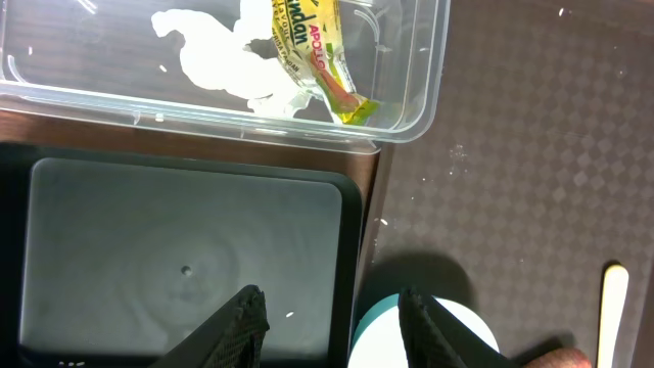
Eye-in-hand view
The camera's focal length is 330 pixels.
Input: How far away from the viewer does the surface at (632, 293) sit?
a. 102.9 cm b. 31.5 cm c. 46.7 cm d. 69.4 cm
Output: b.
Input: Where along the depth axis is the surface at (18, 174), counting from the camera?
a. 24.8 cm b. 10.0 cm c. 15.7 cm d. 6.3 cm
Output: a.
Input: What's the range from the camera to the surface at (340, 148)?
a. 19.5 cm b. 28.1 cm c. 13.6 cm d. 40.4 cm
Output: b.
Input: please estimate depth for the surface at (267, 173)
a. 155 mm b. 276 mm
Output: b.
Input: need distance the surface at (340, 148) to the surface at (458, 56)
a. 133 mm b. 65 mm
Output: a.
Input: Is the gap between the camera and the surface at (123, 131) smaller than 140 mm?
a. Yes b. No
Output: b.
